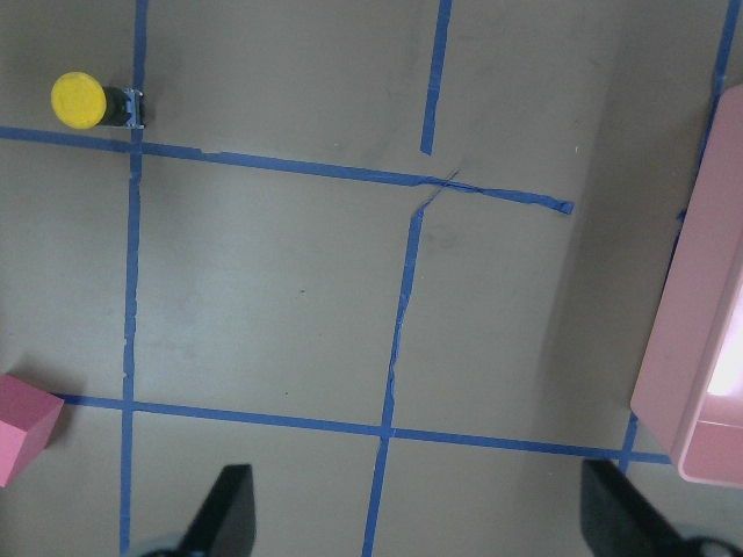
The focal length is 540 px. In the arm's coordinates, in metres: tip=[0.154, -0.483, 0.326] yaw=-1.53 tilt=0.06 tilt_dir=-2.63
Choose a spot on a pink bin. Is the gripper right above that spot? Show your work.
Pink bin: pixel (687, 399)
Spot straight below the gripper: (380, 289)
Error right in the image ≈ 0.234 m
Error up in the image ≈ -0.079 m
Image right, in the arm's axes = (cos(yaw), sin(yaw)) = (cos(-1.53), sin(-1.53)) = (0.041, -0.999)
Image up, in the arm's axes = (-sin(yaw), cos(yaw)) = (0.999, 0.041)
Move = error right · image right + error up · image up = 0.234 · (0.041, -0.999) + (-0.079) · (0.999, 0.041) = (-0.069, -0.237) m
New position = tip + move = (0.154, -0.483) + (-0.069, -0.237) = (0.085, -0.720) m
Distance to move = √((-0.069)² + (-0.237)²) = 0.247 m
Lined up (within 0.02 m)? 0.247 ≥ 0.02, so no
